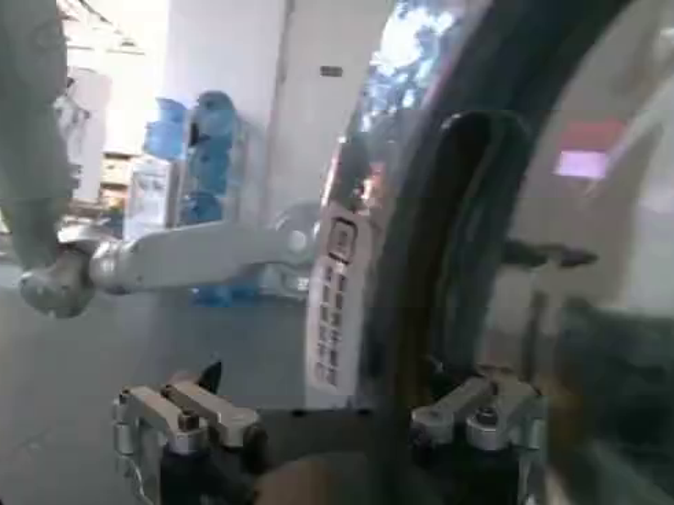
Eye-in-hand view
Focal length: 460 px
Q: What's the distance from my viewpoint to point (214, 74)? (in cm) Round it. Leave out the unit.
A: 328
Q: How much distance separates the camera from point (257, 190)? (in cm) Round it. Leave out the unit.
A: 334
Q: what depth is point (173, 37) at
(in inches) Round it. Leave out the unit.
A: 128
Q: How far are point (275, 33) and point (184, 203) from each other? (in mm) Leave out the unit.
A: 1538
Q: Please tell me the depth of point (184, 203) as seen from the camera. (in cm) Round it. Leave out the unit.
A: 254
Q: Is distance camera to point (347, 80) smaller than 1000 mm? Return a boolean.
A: False
